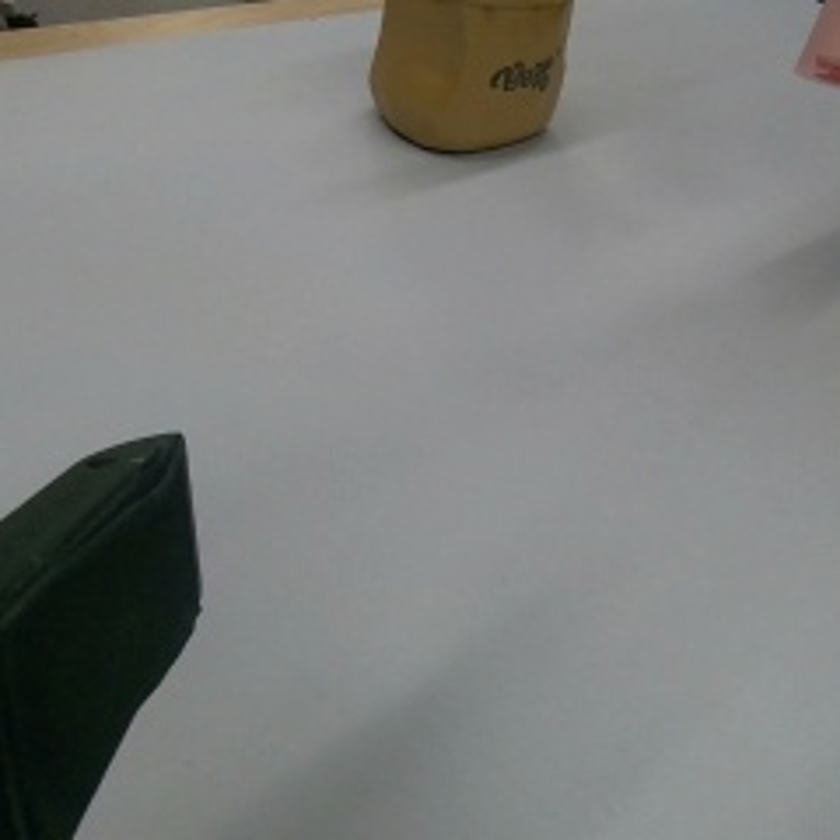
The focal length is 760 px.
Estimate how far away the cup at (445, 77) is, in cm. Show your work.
True size: about 8.1 cm
Edges: (372, 77), (561, 77)
Size in the image = 561 - 372 = 189 px
Distance from the camera = focal length * true size / size in the image = 760 * 8.1 / 189 = 32.6 cm
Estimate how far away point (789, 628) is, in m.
0.175
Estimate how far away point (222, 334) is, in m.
0.226
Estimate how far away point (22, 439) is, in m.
0.189
